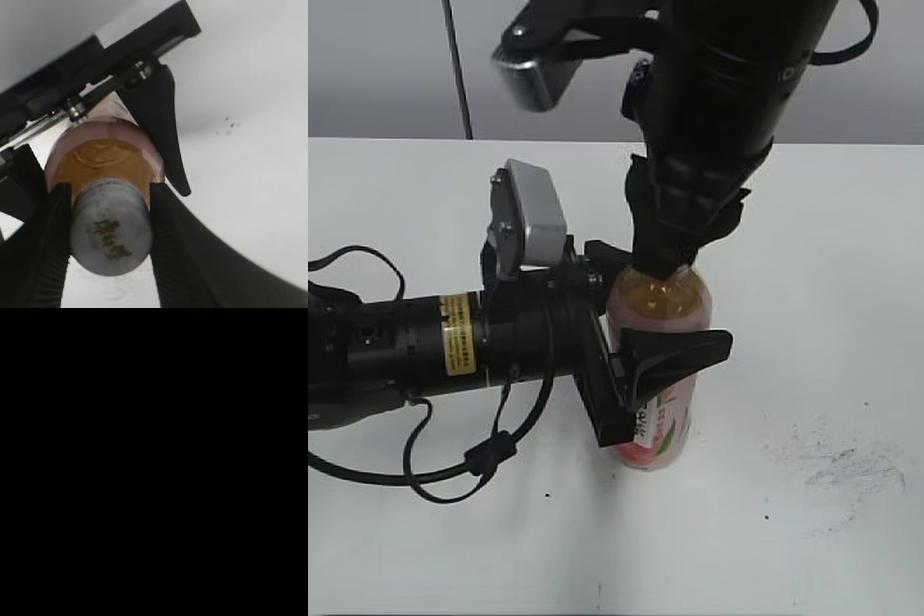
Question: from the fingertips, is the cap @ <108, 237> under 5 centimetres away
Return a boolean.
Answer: true

